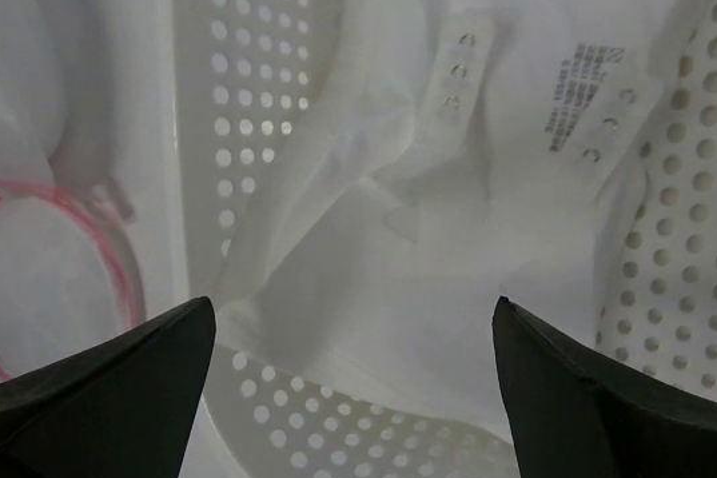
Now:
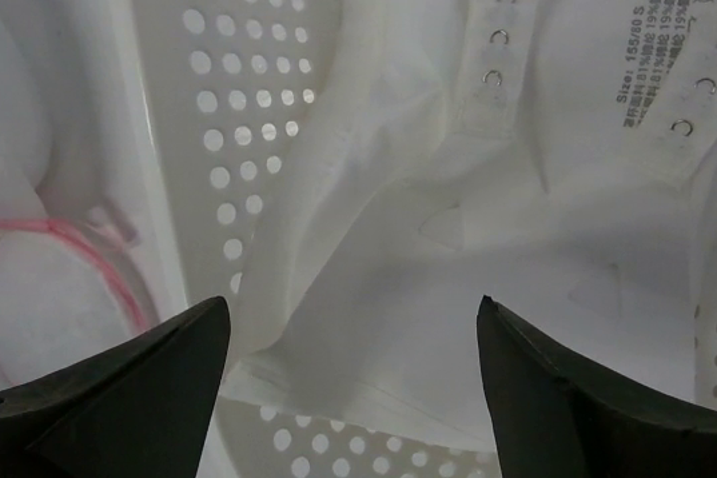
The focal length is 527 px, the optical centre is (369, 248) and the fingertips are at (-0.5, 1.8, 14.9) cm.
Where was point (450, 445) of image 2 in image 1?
[392, 405]
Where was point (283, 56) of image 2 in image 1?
[286, 68]
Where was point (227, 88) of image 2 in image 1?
[238, 87]
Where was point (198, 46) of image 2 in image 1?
[219, 49]
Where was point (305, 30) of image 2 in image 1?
[306, 49]
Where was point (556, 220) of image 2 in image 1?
[493, 222]
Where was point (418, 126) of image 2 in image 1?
[390, 134]
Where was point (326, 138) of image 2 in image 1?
[314, 137]
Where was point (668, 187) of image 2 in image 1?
[579, 202]
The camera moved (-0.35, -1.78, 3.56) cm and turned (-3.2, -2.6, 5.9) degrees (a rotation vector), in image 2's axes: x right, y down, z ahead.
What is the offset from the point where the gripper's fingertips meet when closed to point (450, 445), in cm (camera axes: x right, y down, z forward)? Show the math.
Same point in image 1: (392, 405)
Lens distortion: small
Corrected for the turn = (392, 405) rotated by (3.2, 2.6, -5.9) degrees = (430, 370)
Disparity in y = 370 - 445 = -75 px
Pixels from centre = 370 - 248 = 122 px
Depth = (focal length * move down - pixels from centre * move ahead) / disparity = (527 * (-1.78) - 122 * 3.56) / (-75) = (-938.06 - 434.32) / (-75) = -1372.38 / (-75) = 18.3 cm
Right of the camera = (x - centre x) * depth / focal length = (450 - 369) * 18.3 / 527 = 2.8 cm
Down from the camera = (y - centre y) * depth / focal length = (445 - 248) * 18.3 / 527 = 6.8 cm
From the fingertips = (right, down, depth) - fingertips = (2.8, 6.8, 18.3) - (-0.5, 1.8, 14.9) = (3.3, 5.0, 3.4) cm
Would the fingertips close on that exact spot? no
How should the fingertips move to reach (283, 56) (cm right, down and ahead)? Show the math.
Same point in image 1: (286, 68)
Lens distortion: small
Corrected for the turn = (286, 68) rotated by (3.2, 2.6, -5.9) degrees = (289, 44)
Disparity in y = 44 - 56 = -12 px
Pixels from centre = 44 - 248 = -204 px
Depth = (focal length * move down - pixels from centre * move ahead) / disparity = (527 * (-1.78) - (-204) * 3.56) / (-12) = (-938.06 - (-726.24)) / (-12) = -211.82 / (-12) = 17.7 cm
Right of the camera = (x - centre x) * depth / focal length = (283 - 369) * 17.7 / 527 = -2.9 cm
Down from the camera = (y - centre y) * depth / focal length = (56 - 248) * 17.7 / 527 = -6.4 cm
From the fingertips = (right, down, depth) - fingertips = (-2.9, -6.4, 17.7) - (-0.5, 1.8, 14.9) = (-2.4, -8.2, 2.8) cm
Would the fingertips close on that exact spot? no
